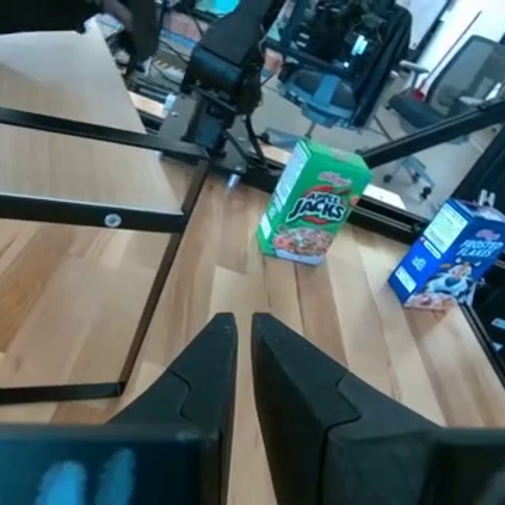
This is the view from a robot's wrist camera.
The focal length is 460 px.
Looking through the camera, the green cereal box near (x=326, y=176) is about 17.9 in away.
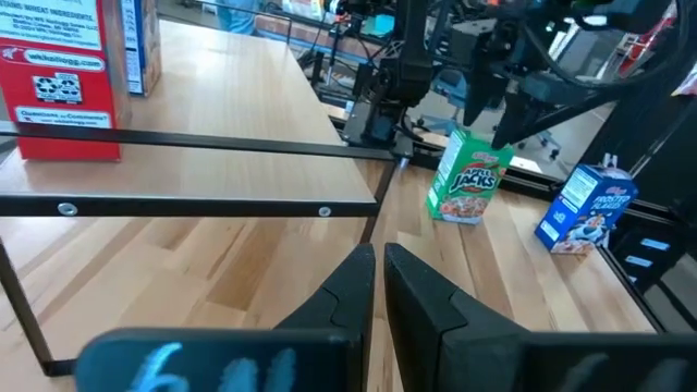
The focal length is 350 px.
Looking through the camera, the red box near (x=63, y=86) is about 6.6 in away.
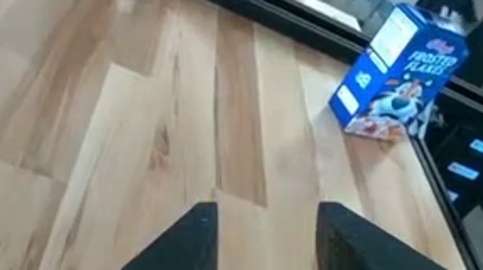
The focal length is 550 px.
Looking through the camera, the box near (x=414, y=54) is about 18.8 in away.
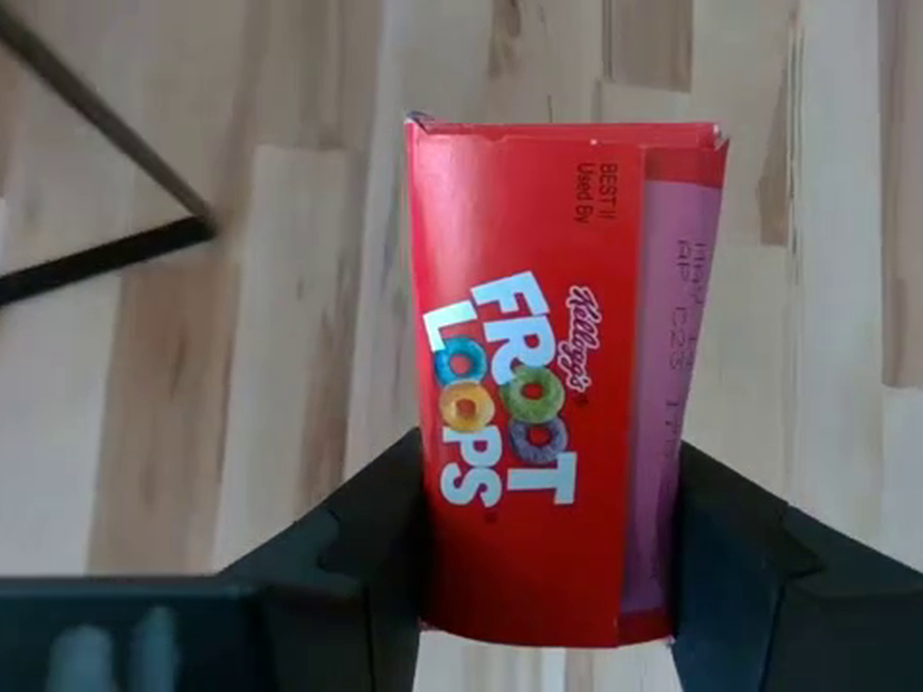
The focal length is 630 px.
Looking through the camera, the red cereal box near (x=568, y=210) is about 2.9 in away.
